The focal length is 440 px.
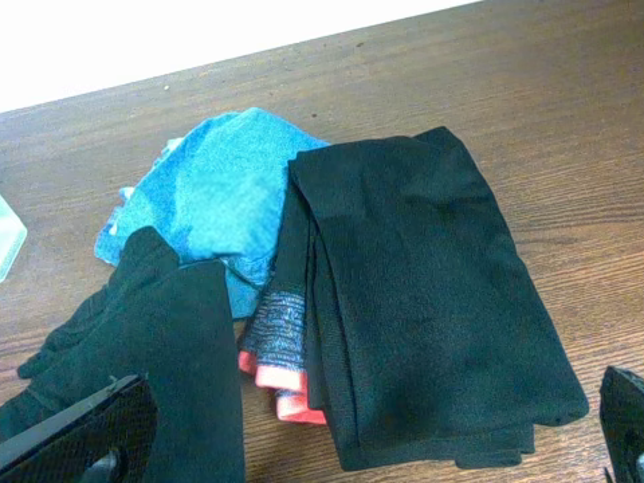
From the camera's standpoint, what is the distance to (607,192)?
11.34 inches

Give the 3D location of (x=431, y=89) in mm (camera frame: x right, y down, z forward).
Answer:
(109, -152, 424)

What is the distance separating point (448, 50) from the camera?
1.558 ft

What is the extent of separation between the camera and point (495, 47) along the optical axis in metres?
0.46

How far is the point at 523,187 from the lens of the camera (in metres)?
0.31

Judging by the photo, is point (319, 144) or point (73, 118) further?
point (73, 118)

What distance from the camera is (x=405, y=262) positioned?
8.29 inches

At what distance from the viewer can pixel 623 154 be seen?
309mm

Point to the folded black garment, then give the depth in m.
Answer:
(419, 281), 0.202 m

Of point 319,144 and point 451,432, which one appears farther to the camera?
point 319,144

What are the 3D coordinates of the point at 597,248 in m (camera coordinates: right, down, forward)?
(0.174, 0.005, 0.259)

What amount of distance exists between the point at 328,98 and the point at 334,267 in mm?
287

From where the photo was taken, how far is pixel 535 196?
0.30 metres

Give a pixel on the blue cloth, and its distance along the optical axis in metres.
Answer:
[224,195], 0.287 metres

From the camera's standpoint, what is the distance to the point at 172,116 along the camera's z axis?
1.606ft

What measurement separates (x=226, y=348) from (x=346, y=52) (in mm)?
410

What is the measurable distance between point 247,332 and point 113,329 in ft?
0.23

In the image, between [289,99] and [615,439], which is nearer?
[615,439]

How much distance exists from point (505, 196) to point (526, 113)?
0.369 ft
